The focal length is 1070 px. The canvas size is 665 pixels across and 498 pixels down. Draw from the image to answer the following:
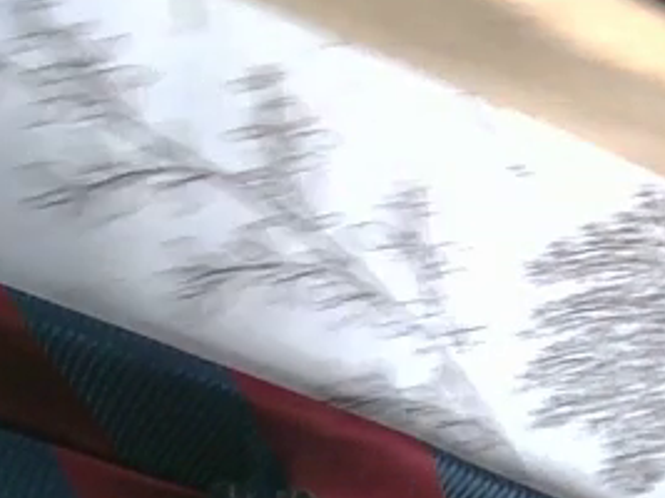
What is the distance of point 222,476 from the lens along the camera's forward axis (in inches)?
5.68

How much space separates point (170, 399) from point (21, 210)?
0.031 m

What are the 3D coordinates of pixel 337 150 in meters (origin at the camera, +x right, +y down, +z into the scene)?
(0.000, -0.013, 0.149)

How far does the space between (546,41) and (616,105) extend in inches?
0.91

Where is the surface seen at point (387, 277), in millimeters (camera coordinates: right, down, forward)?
(8, 4, 154)

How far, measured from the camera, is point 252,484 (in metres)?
0.146

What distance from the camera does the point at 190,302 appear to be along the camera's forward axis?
145 mm

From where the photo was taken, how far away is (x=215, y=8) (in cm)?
14.1

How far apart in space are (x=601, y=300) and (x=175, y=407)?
0.069 meters

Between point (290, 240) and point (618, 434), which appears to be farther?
point (618, 434)

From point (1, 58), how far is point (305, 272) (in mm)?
48

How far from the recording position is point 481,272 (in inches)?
6.25

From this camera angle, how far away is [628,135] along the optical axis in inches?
5.64

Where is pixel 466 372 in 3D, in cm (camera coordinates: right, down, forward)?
(2.0, 1.9, 16.0)

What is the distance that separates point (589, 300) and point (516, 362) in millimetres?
15

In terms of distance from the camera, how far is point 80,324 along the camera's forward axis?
0.136 metres

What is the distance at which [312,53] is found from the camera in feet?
0.479

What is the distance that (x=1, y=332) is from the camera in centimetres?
13.2

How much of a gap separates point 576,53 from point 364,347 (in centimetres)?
5.9
